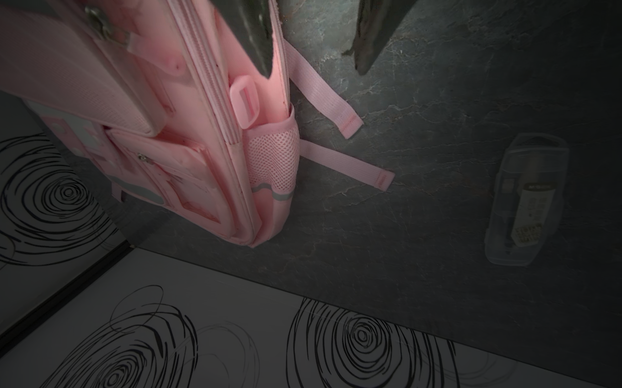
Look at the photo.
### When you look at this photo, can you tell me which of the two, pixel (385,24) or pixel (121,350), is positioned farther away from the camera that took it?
pixel (121,350)

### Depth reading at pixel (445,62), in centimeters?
~18.2 cm

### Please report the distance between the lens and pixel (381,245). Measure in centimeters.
~31.5 cm

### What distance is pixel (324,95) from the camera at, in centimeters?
~23.1 cm

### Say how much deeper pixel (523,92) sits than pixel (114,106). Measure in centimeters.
~3.1 cm

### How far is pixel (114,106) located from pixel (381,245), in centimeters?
~31.6 cm

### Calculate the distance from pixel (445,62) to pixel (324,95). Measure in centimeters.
~11.1 cm

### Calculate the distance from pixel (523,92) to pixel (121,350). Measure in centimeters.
~77.9 cm

